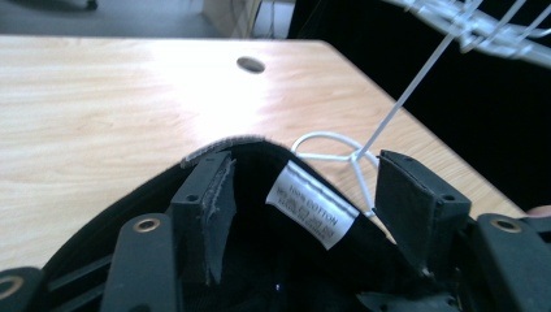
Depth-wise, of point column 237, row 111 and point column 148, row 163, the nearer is point column 148, row 163.
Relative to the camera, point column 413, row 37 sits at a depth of 97.4 centimetres.
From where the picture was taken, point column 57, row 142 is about 26.7 centimetres away.
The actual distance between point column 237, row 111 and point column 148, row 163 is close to 14.2 centimetres.
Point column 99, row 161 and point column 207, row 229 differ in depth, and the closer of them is point column 207, row 229.
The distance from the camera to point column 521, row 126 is 76.2 centimetres.
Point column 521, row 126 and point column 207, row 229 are 98.2 centimetres apart.
